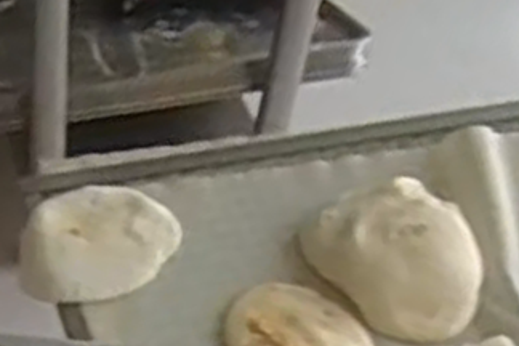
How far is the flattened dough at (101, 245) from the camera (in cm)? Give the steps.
Opposite edges: (19, 245), (181, 245)
True span ≈ 10.3 cm
Span in pixels = 181 - 19 = 162 px
Focal length ≈ 1220 px
Distance from the camera = focal length * true span / span in pixels = 1220 * 10.3 / 162 = 77.6 cm
